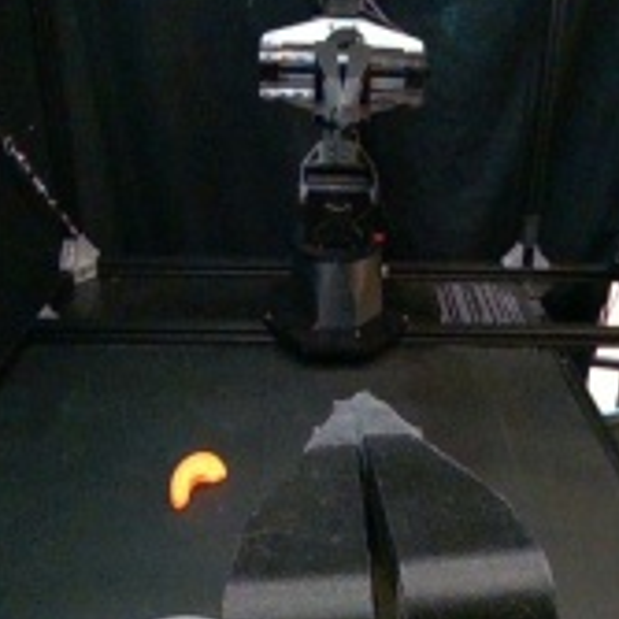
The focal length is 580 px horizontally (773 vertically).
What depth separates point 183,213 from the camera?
1.087 m

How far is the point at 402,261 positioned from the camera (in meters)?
1.074

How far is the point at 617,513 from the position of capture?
589mm

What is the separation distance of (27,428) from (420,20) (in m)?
0.747

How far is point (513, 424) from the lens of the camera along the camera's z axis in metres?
0.703

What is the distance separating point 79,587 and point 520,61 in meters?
0.868

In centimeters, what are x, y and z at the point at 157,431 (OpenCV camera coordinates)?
(-18.7, 11.3, 72.8)

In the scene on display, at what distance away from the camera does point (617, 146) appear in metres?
0.982

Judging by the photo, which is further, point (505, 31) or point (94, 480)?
point (505, 31)

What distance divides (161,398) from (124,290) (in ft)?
1.034

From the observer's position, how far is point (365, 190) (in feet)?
2.596

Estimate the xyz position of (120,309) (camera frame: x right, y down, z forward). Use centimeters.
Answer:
(-31.7, 0.0, 99.2)

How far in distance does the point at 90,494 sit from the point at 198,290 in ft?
1.349

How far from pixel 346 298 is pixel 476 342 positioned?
0.200m

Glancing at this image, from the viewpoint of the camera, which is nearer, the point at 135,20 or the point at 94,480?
the point at 94,480

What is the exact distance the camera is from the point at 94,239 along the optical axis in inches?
42.71

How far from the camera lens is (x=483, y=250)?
41.56 inches

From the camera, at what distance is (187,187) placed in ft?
3.514

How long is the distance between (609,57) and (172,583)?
0.922 meters

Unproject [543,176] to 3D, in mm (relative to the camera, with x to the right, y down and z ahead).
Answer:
(414, -177, 1006)
